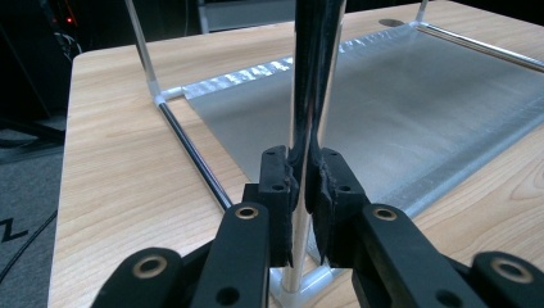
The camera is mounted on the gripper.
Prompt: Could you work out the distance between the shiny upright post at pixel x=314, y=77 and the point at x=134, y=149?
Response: About 23.6 cm, straight-line.

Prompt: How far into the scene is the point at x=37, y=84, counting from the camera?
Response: That's 116.4 cm.

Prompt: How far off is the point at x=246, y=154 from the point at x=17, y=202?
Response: It comes to 112.2 cm.

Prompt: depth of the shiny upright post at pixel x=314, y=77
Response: I'd say 7.3 cm.

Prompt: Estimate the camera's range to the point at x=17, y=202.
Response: The point at x=17, y=202 sits about 95.8 cm away.

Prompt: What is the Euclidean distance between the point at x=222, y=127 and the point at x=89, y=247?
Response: I'd say 15.3 cm.

